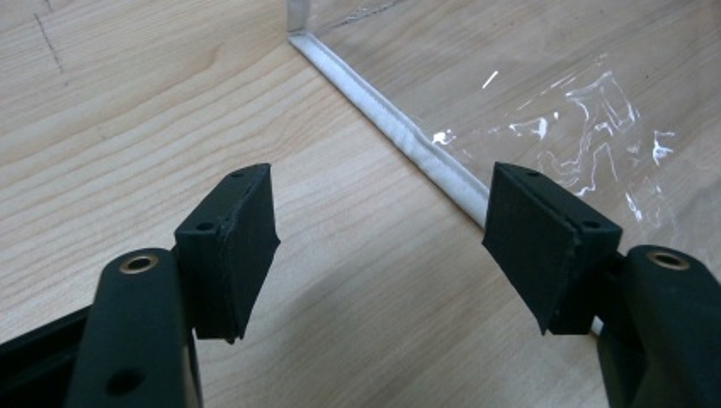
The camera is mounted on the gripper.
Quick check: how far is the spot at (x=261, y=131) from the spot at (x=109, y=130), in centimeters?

approximately 6.6 cm

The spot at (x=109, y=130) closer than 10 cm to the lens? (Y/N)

N

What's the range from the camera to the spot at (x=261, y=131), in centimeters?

approximately 15.5 cm

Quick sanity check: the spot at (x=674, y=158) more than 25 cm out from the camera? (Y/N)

N

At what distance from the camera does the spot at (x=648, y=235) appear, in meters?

approximately 0.126 m

